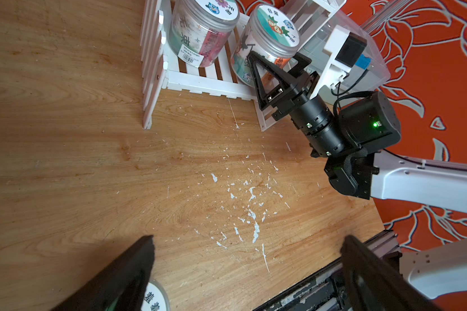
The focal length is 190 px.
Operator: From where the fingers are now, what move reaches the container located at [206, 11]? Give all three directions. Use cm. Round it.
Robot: 5 centimeters left, then 11 centimeters up, then 22 centimeters forward
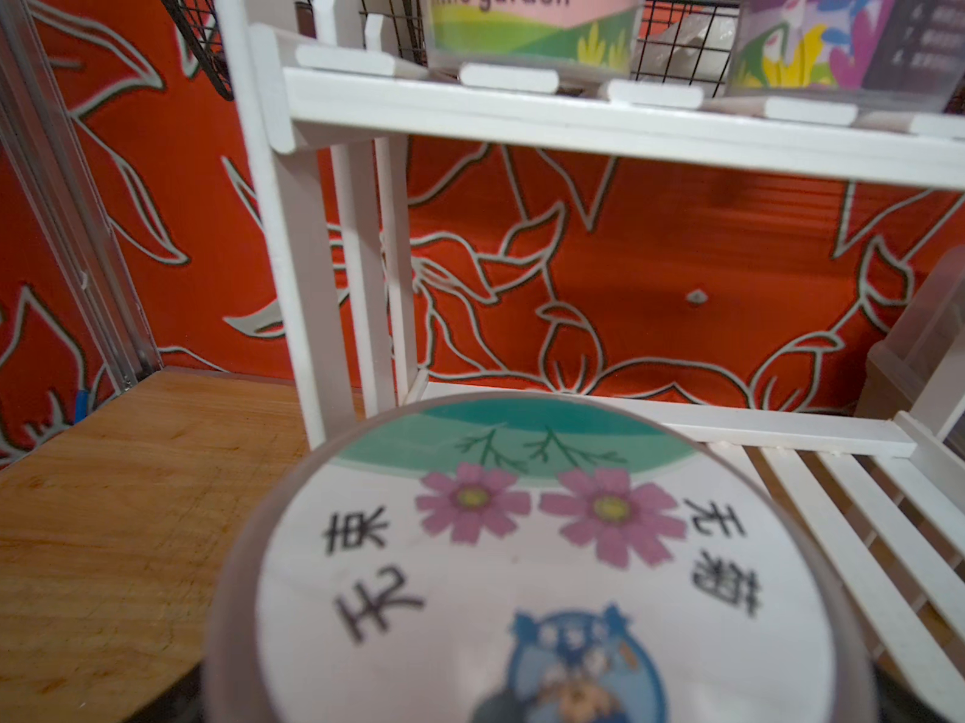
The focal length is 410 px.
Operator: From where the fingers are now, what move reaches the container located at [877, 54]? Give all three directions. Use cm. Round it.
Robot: 8 centimeters right, then 10 centimeters up, then 5 centimeters forward
